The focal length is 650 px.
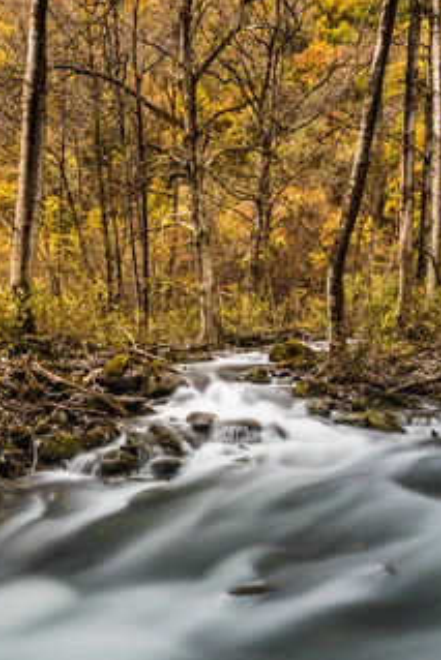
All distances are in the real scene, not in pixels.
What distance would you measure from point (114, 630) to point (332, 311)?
5.89 m

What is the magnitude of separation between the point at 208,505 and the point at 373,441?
208cm

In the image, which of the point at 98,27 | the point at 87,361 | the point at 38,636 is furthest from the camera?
the point at 98,27

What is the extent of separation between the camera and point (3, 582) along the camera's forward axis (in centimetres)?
376

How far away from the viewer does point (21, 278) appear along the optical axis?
25.0 feet

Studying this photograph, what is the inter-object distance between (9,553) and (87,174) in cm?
1697

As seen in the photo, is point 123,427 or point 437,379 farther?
point 437,379

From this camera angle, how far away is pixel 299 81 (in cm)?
1864

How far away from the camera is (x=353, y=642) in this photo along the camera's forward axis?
10.3 feet

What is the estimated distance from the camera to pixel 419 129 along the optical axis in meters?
20.8

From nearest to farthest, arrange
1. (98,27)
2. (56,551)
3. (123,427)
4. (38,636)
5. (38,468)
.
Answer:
1. (38,636)
2. (56,551)
3. (38,468)
4. (123,427)
5. (98,27)

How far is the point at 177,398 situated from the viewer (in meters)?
7.16

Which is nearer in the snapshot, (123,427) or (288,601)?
(288,601)

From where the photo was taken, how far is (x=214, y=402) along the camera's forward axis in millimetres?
7279

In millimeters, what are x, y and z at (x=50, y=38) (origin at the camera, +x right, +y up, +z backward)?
(-3977, 6627, -16045)

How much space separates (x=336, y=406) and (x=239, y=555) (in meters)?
3.17

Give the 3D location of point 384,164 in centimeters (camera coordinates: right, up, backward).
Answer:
(458, 454, -1986)

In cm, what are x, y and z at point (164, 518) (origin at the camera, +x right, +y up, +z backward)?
(-41, -141, -468)

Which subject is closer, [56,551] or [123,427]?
[56,551]

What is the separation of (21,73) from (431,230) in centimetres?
722

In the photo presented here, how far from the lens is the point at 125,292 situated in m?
21.2

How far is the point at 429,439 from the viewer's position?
623 centimetres

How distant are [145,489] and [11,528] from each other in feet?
3.89
